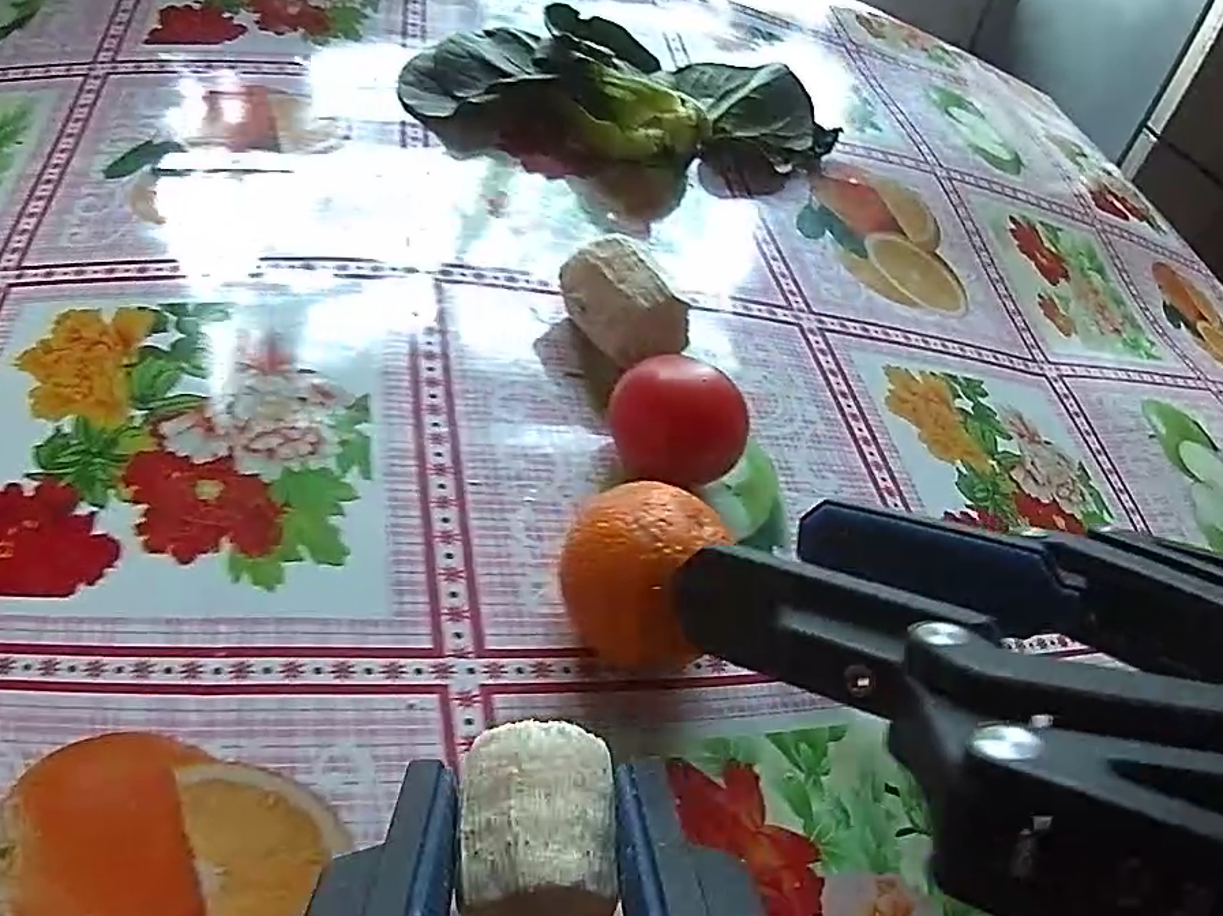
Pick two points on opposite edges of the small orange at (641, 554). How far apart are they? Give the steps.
Physical size: about 3.5 cm
Endpoints: (609, 663), (663, 484)
Size in the image = sqrt((663 - 609)^2 + (663 - 484)^2) = 187 px
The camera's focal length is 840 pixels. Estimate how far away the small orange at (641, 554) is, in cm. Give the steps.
Depth = focal length * physical size / size in the image = 840 * 3.5 / 187 = 15.7 cm
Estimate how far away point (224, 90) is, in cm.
25.6
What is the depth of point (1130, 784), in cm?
6.6
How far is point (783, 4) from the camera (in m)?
0.392
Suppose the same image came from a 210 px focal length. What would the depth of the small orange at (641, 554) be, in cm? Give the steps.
Depth = focal length * physical size / size in the image = 210 * 3.5 / 187 = 3.9 cm
